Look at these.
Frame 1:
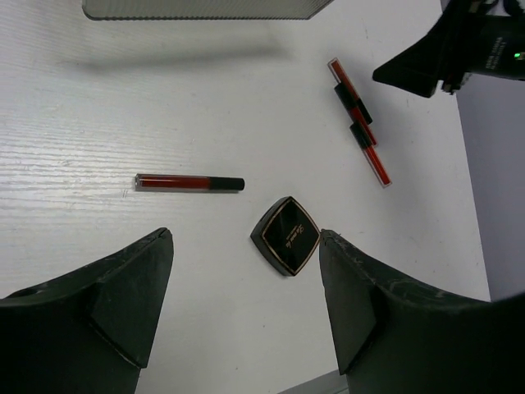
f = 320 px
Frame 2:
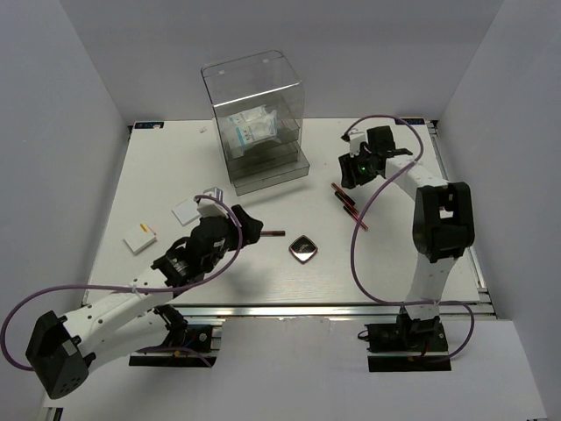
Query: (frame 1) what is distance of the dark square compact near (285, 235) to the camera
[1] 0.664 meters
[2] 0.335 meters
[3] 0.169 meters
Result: 2
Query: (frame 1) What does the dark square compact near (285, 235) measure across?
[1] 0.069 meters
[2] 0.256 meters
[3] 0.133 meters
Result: 1
